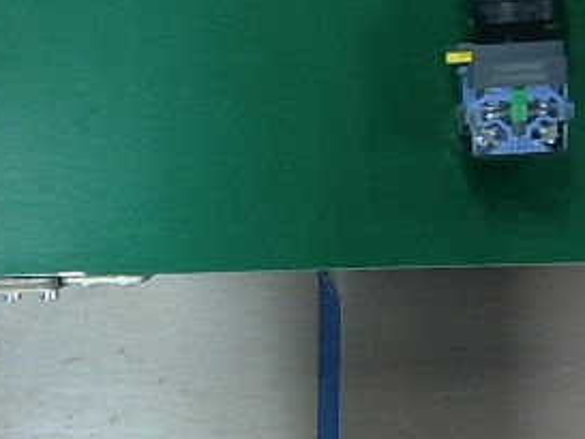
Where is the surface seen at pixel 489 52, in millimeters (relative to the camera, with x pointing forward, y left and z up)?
(355, -68, 58)

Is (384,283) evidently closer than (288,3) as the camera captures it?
No

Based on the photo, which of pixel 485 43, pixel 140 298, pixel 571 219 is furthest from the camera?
pixel 140 298

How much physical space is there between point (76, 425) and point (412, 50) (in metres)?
0.23

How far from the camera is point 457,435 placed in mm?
456

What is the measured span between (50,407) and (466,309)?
7.72 inches

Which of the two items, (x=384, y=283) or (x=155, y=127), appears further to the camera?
(x=384, y=283)

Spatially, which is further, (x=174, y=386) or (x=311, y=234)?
(x=174, y=386)

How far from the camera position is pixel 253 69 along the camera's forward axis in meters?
0.38

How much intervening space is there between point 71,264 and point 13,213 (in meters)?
0.03

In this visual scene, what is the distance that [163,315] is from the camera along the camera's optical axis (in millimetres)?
450

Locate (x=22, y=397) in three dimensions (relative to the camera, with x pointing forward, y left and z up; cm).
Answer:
(45.0, 12.5, -8.2)

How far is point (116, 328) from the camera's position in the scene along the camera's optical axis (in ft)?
1.47

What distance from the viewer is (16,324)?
0.45 meters

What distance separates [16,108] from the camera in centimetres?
37.5

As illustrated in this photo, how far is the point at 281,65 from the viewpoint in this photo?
0.38m

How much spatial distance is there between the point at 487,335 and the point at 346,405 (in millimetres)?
72

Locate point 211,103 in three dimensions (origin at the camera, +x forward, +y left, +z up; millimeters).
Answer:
(378, 31, 43)

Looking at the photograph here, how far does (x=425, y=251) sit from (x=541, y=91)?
0.238ft

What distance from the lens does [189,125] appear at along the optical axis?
37.8 centimetres

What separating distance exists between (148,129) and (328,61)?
0.237 ft

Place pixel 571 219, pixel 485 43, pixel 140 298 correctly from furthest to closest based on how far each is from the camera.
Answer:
pixel 140 298
pixel 571 219
pixel 485 43

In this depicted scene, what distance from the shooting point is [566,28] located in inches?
14.99
